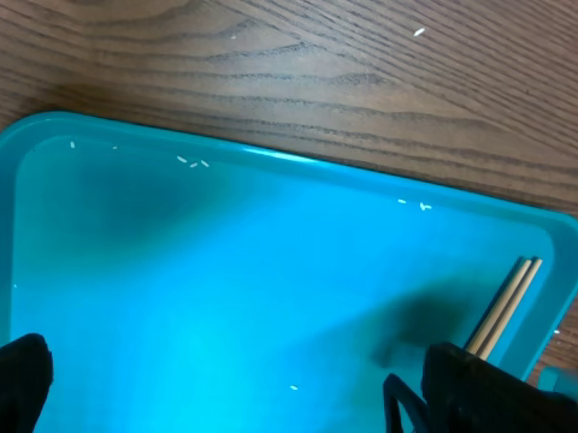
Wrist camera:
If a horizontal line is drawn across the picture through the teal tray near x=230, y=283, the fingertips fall below it.
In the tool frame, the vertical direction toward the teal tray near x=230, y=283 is down.
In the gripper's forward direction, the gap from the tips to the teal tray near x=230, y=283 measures 6.0 in.
